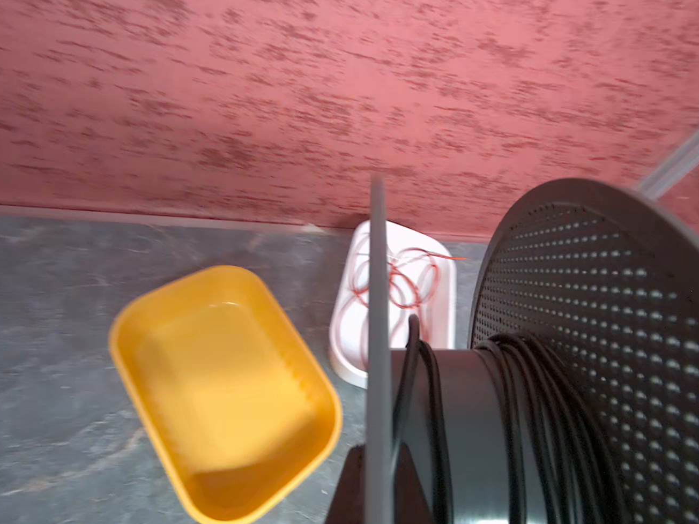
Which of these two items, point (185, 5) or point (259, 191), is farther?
point (259, 191)

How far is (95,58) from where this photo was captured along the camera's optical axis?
1.278 feet

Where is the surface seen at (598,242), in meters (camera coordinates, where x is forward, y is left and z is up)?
(0.094, -0.069, 0.005)

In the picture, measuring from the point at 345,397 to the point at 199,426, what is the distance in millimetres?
171

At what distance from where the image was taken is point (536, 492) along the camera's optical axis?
0.092 m

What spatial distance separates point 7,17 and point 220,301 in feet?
1.076

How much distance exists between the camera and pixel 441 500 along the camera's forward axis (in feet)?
0.297

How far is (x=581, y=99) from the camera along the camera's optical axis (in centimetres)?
49.8

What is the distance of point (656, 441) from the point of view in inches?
2.96

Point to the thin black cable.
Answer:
(534, 412)

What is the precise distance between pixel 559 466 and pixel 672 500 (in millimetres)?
25

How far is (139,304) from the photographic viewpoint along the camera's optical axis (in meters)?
0.409

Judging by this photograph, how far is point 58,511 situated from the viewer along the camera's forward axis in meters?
0.356

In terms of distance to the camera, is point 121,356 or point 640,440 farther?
point 121,356

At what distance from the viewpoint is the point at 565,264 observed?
0.366ft

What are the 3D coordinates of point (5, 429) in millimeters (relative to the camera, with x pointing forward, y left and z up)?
(380, 332, -152)

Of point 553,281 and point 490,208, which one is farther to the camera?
point 490,208

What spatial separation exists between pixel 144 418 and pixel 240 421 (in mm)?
107
